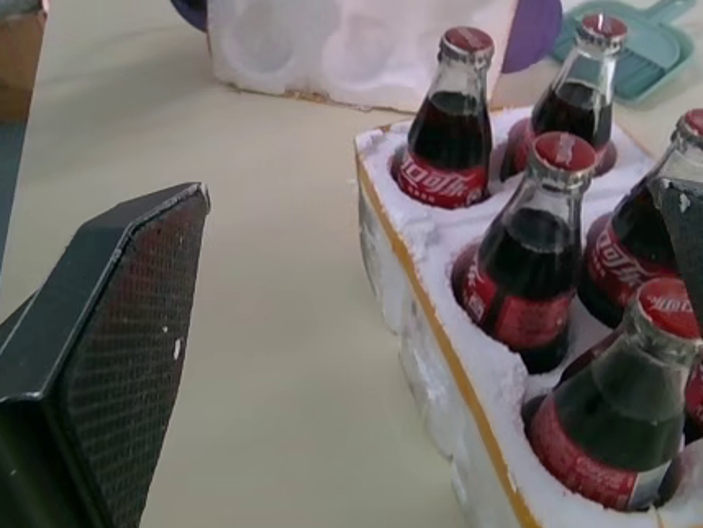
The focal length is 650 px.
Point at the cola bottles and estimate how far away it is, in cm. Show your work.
Position in the image: (538, 243)
Edge pixels: (481, 242), (581, 257)
Span in the image = sqrt((581 - 481)**2 + (257 - 242)**2) = 101 px
Real span ~ 4.5 cm
Depth = focal length * real span / span in the image = 650 * 4.5 / 101 = 29.0 cm
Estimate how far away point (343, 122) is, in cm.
58.0
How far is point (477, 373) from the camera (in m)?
0.284
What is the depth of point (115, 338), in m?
0.067
